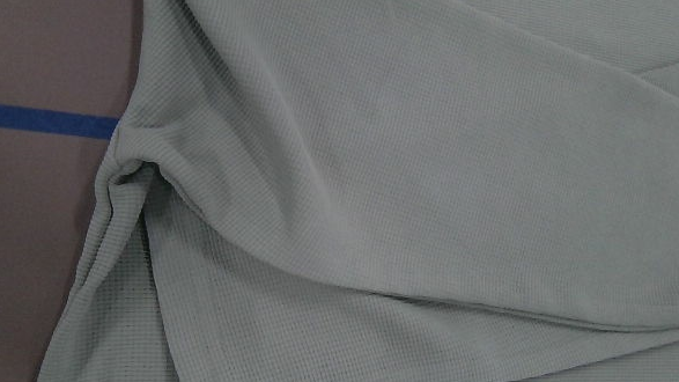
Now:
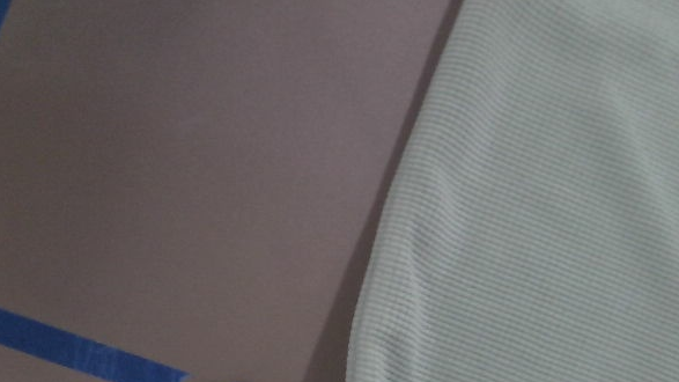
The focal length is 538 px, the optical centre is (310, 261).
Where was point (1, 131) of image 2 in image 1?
out of view
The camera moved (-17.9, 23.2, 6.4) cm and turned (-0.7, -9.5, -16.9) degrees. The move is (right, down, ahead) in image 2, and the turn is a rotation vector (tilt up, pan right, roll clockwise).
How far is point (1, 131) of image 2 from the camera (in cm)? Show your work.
In image 1: out of view, so can't triangulate
Depth ≈ 15.8 cm
